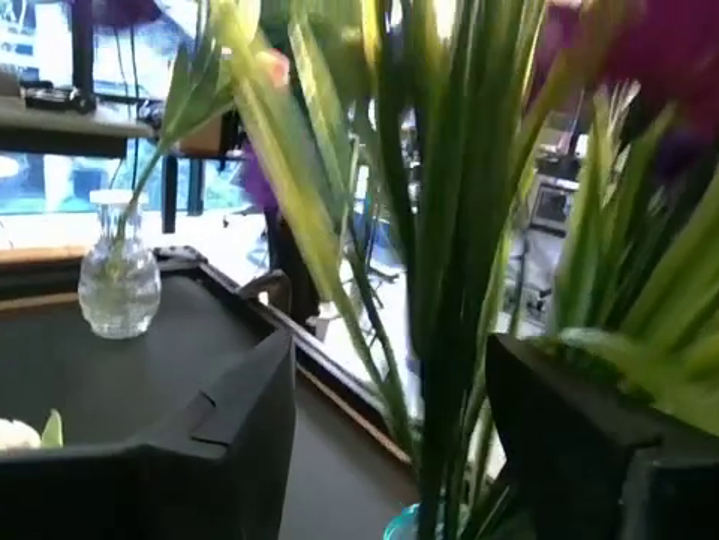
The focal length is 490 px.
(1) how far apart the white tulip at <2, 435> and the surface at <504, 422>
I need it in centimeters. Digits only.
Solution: 34.3
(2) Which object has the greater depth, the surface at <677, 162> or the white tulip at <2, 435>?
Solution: white tulip at <2, 435>
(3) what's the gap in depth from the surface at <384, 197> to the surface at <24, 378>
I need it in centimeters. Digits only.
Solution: 29.8
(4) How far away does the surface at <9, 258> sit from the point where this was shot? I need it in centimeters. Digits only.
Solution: 56.0
